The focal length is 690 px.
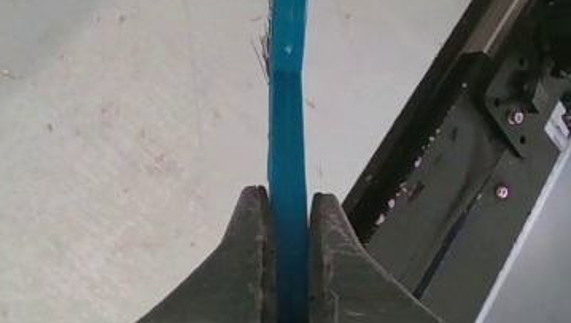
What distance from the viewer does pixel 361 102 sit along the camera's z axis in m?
0.413

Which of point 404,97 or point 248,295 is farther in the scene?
point 404,97

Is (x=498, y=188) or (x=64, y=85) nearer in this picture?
(x=64, y=85)

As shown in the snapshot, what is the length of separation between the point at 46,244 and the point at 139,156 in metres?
0.058

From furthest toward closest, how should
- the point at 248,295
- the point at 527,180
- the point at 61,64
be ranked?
the point at 527,180 → the point at 61,64 → the point at 248,295

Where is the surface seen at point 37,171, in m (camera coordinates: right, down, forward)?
(-0.110, 0.004, 0.307)

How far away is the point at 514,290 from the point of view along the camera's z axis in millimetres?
504

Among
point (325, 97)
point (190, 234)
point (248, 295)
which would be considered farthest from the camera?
point (325, 97)

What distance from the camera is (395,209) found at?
432 millimetres

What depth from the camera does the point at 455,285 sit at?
466mm

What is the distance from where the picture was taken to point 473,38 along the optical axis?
1.562 ft

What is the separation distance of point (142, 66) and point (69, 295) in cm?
11.2

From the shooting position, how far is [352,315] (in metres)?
0.081

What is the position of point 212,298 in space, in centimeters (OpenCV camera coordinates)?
(-0.9, 1.7, 8.7)

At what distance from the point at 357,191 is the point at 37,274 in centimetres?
19.1

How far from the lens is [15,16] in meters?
0.296

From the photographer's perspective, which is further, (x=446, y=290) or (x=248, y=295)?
(x=446, y=290)

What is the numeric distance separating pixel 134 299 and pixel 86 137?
0.272 ft

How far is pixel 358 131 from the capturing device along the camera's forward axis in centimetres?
41.4

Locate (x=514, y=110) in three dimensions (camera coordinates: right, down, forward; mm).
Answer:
(164, -37, 483)

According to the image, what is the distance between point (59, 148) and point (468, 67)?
282mm

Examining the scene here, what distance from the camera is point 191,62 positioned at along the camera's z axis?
34.6 cm

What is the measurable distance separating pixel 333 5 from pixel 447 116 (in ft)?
0.385
